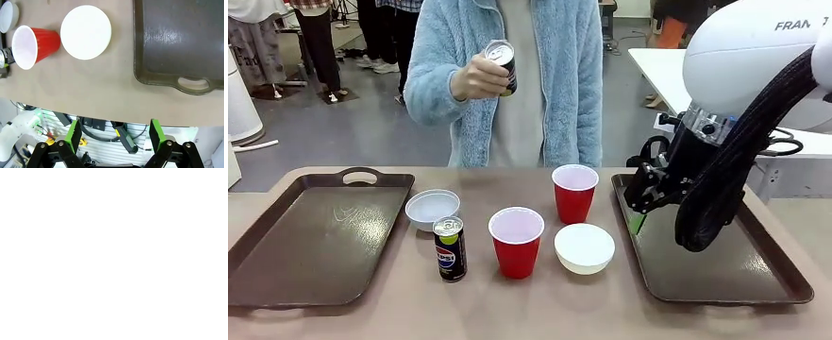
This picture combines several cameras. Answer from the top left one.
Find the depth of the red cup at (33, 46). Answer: 0.21 m or so.
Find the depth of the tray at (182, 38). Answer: 0.23 m or so.
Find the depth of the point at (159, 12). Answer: 0.22 m or so.
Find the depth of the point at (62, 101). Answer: 0.39 m or so.
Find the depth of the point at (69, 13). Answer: 0.22 m or so.
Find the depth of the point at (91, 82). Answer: 0.33 m or so.
